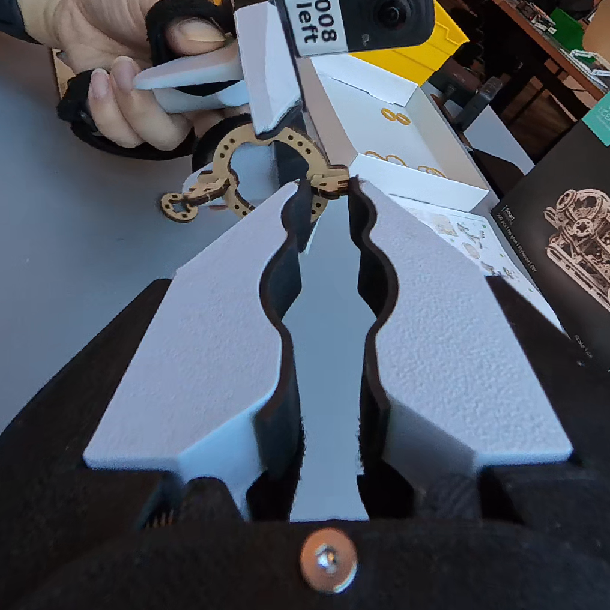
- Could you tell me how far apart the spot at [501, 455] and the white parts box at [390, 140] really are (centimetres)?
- About 47.4 cm.
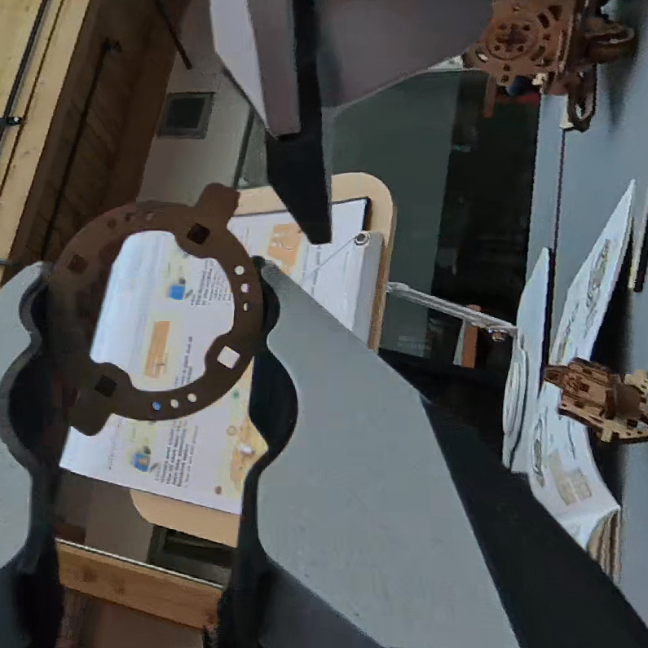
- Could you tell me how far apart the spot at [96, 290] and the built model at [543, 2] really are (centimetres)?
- About 33.8 cm.
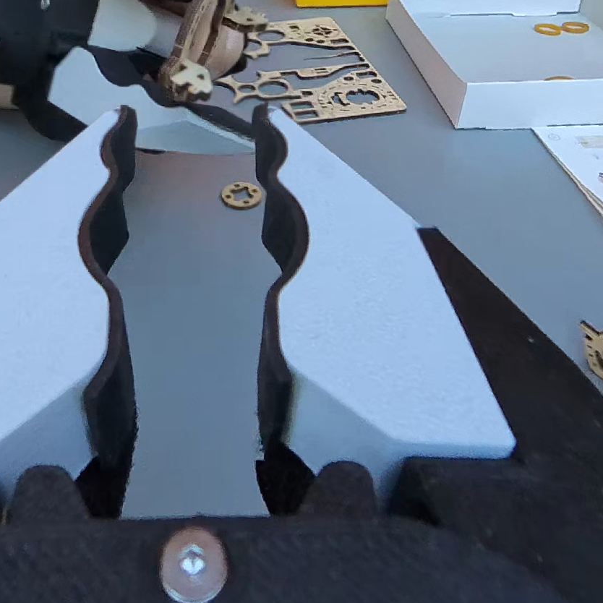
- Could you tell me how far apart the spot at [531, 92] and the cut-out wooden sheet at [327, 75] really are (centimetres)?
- About 13.6 cm.
